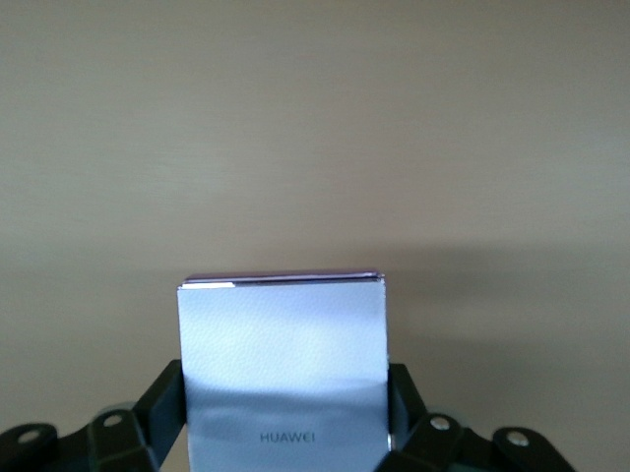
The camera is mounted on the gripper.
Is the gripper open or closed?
Partly open, closed around an object
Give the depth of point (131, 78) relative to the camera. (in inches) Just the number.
8.5
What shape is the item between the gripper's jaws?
It looks nearly square, with straight sides and a flat face.
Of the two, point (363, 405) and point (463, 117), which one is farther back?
point (463, 117)
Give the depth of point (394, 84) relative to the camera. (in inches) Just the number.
8.3
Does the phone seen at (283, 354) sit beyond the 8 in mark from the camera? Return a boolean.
False
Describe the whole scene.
A black gripper holds a pale blue, textured object marked HUAWEI, which looks like a folded phone, at the bottom of the view. Behind it is a plain beige-grey surface with soft shadows and faint reflections. Nothing else stands out in the picture.
